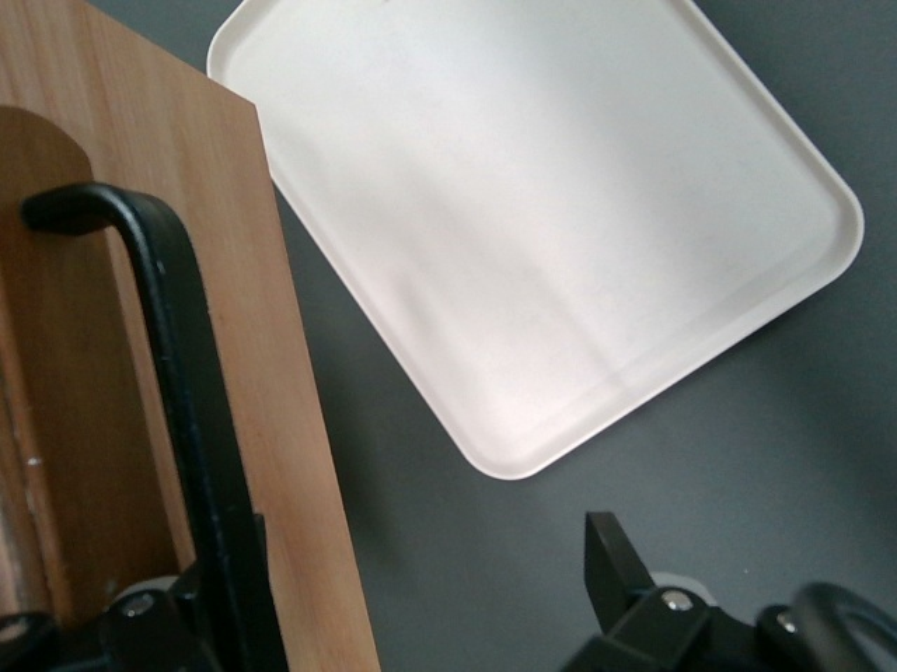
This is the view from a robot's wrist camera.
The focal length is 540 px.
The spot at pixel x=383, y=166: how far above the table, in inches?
0.0 inches
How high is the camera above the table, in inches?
13.8 inches
